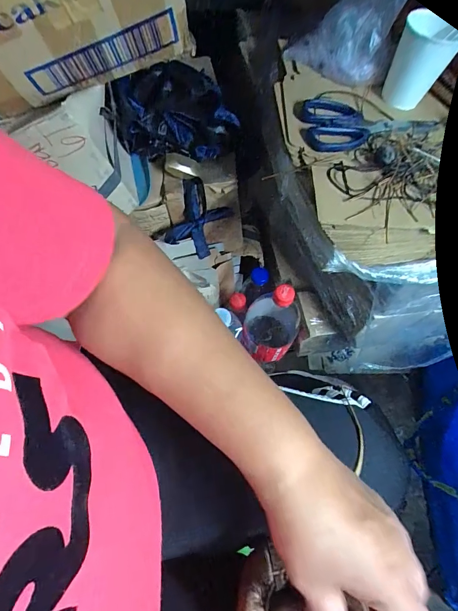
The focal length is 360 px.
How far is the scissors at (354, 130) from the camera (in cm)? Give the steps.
Edge pixels: (295, 105), (426, 134)
Physical size across the line of sight: about 16.6 cm
Apparent size = sqrt((426 - 295)^2 + (134 - 105)^2) = 134 px
Depth = focal length * physical size / apparent size = 360 * 16.6 / 134 = 44.6 cm
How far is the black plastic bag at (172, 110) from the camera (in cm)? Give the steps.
Edge pixels: (109, 119), (238, 119)
Physical size across the line of sight: about 17.8 cm
Apparent size = 238 - 109 = 129 px
Depth = focal length * physical size / apparent size = 360 * 17.8 / 129 = 49.7 cm
